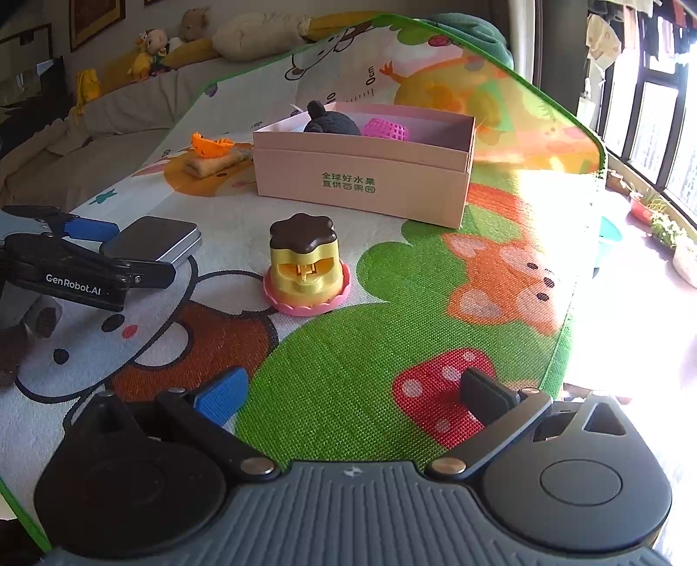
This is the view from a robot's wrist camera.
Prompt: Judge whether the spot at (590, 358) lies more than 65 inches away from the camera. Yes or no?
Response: No.

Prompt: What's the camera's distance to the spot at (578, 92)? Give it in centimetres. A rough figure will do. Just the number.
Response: 77

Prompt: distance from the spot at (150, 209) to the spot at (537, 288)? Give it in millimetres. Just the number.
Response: 389

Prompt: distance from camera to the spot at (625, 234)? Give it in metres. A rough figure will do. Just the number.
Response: 1.36

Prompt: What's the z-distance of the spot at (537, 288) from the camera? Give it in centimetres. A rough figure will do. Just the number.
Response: 20

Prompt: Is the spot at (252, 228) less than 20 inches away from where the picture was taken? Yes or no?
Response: Yes.

